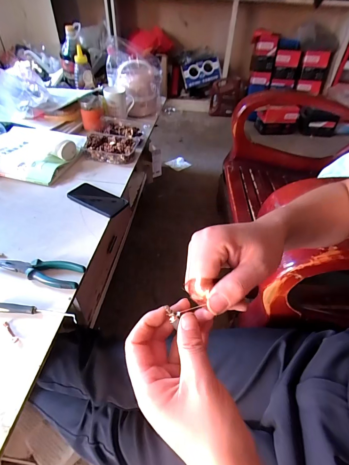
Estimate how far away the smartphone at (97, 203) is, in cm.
69.6
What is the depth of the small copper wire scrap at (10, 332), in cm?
43.5
